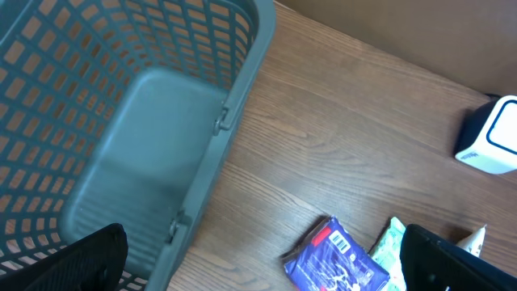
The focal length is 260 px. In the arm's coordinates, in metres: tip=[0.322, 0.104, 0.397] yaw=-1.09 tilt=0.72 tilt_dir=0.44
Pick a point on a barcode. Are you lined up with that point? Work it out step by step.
Barcode: pixel (336, 238)
Spot straight below the gripper: (249, 221)
Offset right in the image: about 0.140 m
Offset up in the image: about -0.025 m
Image right, in the arm's axes = (cos(yaw), sin(yaw)) = (cos(-1.09), sin(-1.09)) = (0.462, -0.887)
Image up, in the arm's axes = (-sin(yaw), cos(yaw)) = (0.887, 0.462)
Move = offset right * image right + offset up * image up = 0.140 * (0.462, -0.887) + (-0.025) * (0.887, 0.462) = (0.043, -0.136) m
Goal = tip + move = (0.322, 0.104) + (0.043, -0.136) = (0.365, -0.032) m
Distance to move = sqrt(0.043^2 + (-0.136)^2) = 0.143 m
Lined up (within 0.02 m)? 0.143 >= 0.02, so no
